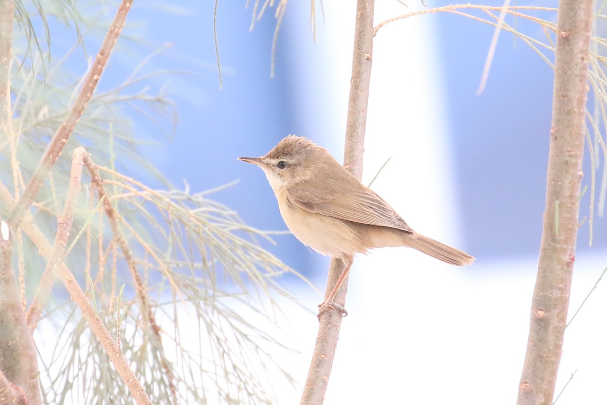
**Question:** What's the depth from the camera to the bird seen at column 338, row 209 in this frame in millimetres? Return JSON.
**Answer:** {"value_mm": 509}

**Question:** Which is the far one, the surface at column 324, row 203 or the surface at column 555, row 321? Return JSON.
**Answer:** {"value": "surface at column 324, row 203"}

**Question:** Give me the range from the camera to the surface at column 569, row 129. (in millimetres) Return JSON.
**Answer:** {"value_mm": 302}

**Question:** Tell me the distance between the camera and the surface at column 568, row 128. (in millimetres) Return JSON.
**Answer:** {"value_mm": 302}

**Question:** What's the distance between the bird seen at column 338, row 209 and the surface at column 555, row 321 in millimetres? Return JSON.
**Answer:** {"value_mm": 216}

